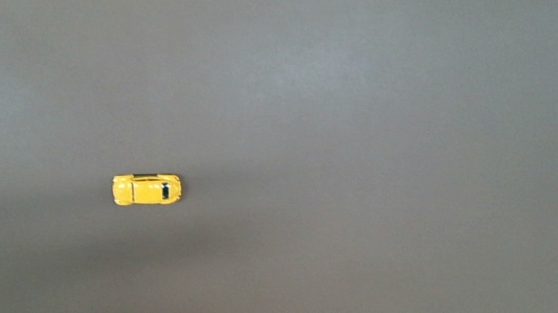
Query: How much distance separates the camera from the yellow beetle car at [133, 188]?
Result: 24.0 inches.
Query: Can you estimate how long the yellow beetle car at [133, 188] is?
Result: 4.1 inches.
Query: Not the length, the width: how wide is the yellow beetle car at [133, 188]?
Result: 1.7 inches.
